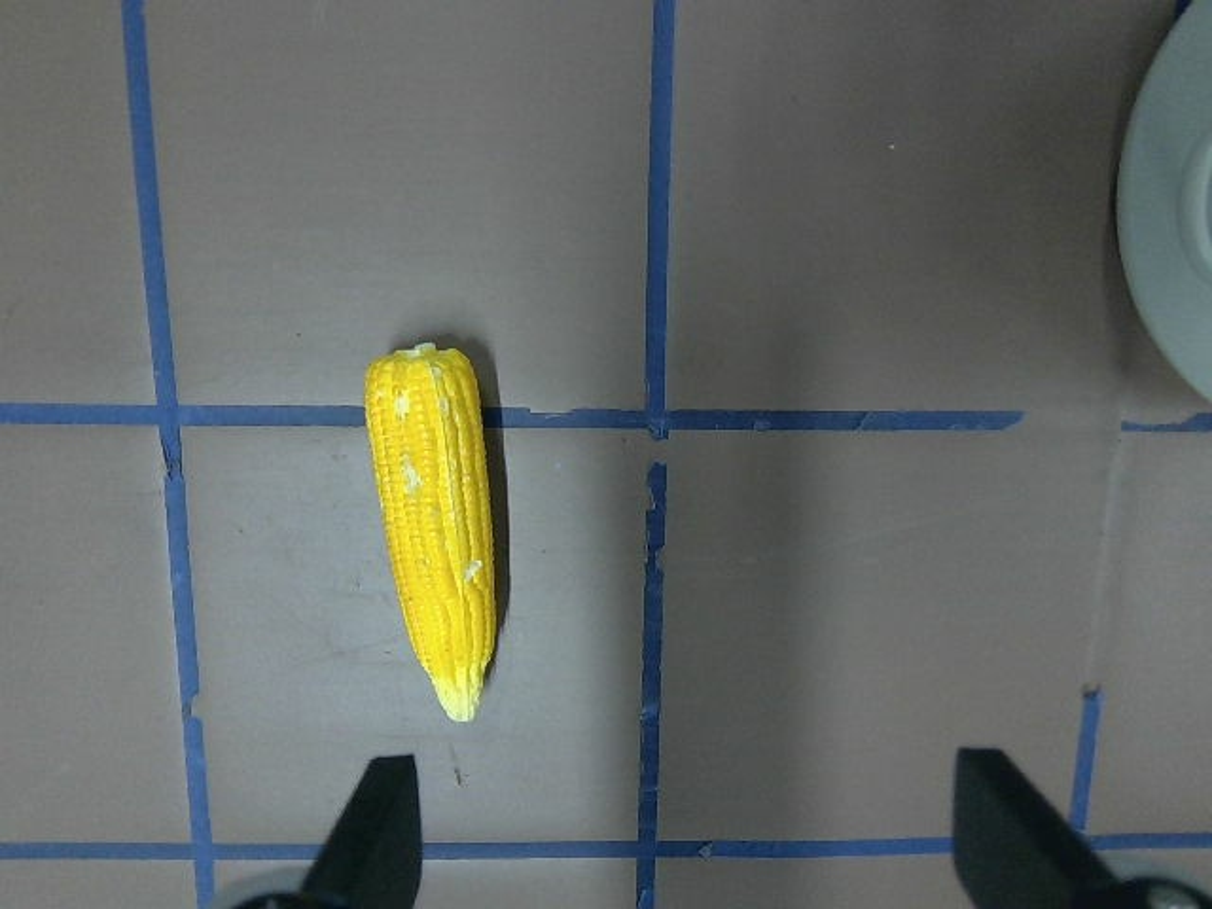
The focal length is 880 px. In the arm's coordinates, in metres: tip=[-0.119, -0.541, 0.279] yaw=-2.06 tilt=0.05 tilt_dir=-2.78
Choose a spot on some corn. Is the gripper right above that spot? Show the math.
Corn: pixel (423, 398)
Where the gripper would land: (617, 489)
Offset right in the image ≈ -0.085 m
Offset up in the image ≈ 0.052 m
Image right, in the arm's axes = (cos(yaw), sin(yaw)) = (cos(-2.06), sin(-2.06)) = (-0.470, -0.883)
Image up, in the arm's axes = (-sin(yaw), cos(yaw)) = (0.883, -0.470)
Move = offset right × image right + offset up × image up = -0.085 × (-0.470, -0.883) + 0.052 × (0.883, -0.470) = (0.086, 0.051) m
Target = tip + move = (-0.119, -0.541) + (0.086, 0.051) = (-0.033, -0.490) m
Distance to move = √(0.086² + 0.051²) = 0.100 m
Lined up (within 0.02 m)? 0.100 ≥ 0.02, so no
